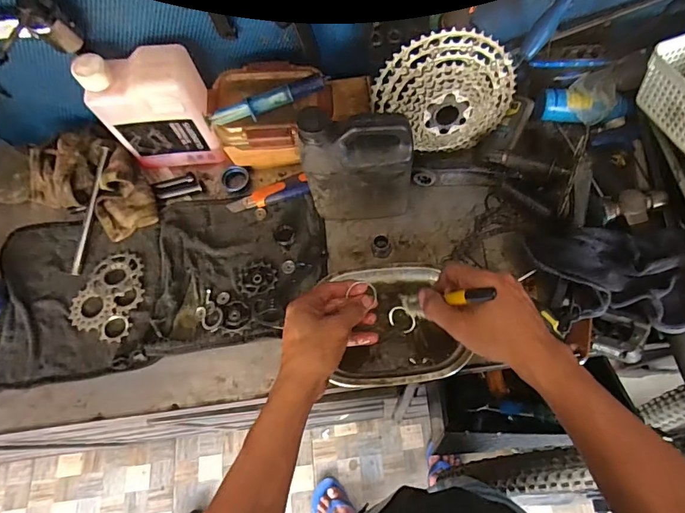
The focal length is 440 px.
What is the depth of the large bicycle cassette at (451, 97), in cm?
58.1
